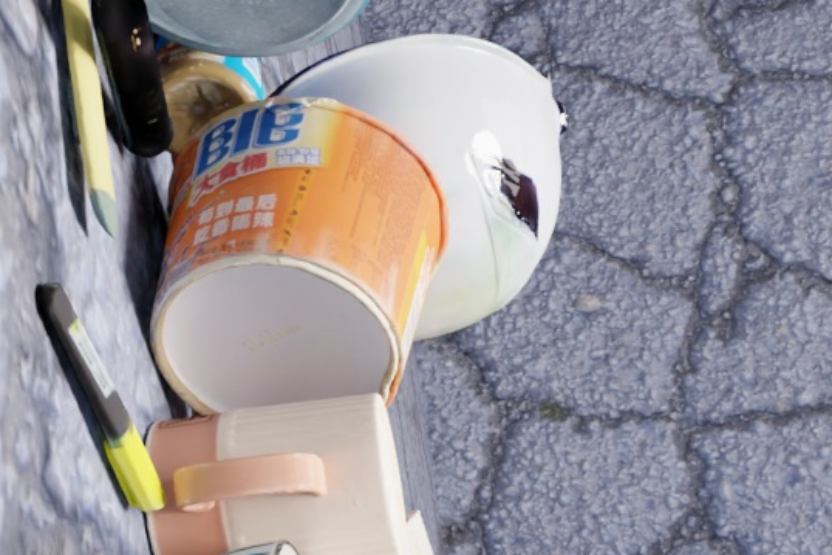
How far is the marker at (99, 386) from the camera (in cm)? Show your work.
Opposite edges: (44, 283), (151, 511)
Physical size parallel to the image plane ~ 9.9 cm
Apparent size = sqrt((151 - 44)**2 + (511 - 283)**2) = 252 px
Focal length ~ 1420 px
Distance = focal length * physical size / apparent size = 1420 * 9.9 / 252 = 55.8 cm
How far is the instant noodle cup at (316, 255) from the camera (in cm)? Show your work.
Opposite edges: (278, 97), (278, 405)
Physical size parallel to the image plane ~ 15.3 cm
Apparent size = 405 - 97 = 308 px
Distance = focal length * physical size / apparent size = 1420 * 15.3 / 308 = 70.5 cm
